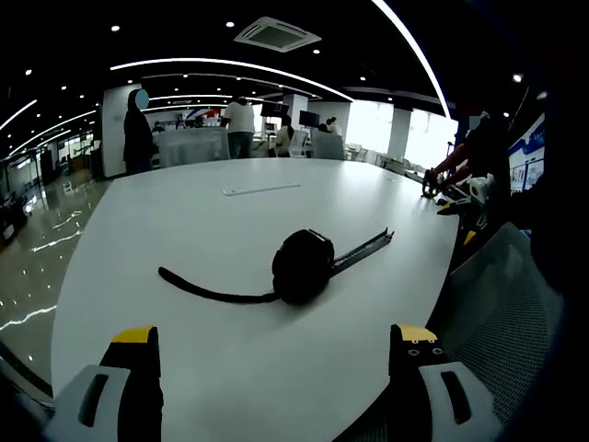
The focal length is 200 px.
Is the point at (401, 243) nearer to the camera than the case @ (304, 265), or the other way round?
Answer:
the case @ (304, 265)
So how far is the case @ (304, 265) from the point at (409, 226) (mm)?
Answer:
447mm
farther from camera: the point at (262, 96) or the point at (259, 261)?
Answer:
the point at (262, 96)
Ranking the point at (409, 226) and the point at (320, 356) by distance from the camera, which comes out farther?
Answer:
the point at (409, 226)
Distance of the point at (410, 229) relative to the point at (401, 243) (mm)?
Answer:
120mm
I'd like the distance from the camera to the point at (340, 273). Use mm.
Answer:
306mm
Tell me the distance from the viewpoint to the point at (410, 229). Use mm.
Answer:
486mm
